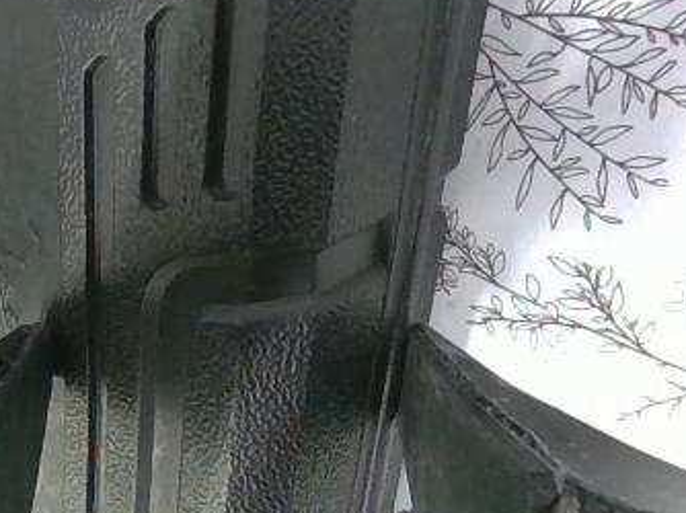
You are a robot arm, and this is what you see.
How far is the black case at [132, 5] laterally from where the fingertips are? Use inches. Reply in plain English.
With respect to the gripper tips, the lateral displacement of the black case at [132, 5] is 0.5 inches left.
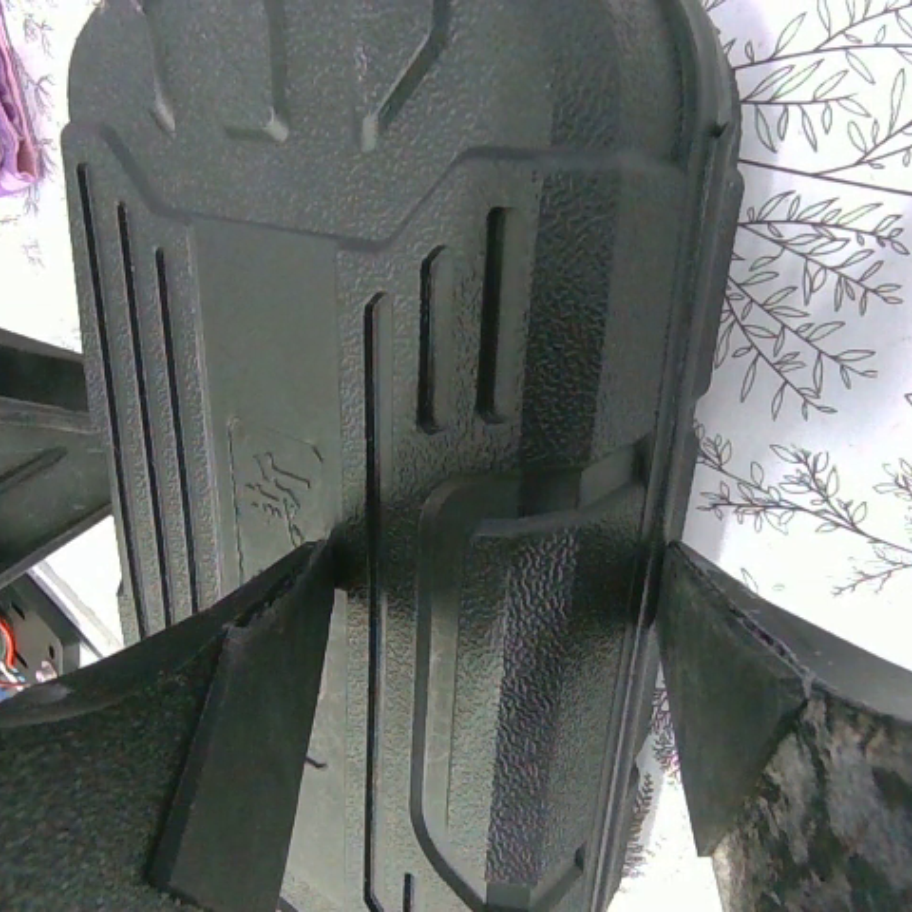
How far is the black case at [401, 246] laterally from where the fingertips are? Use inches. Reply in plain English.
With respect to the gripper tips, the lateral displacement of the black case at [401, 246] is 0.5 inches left.
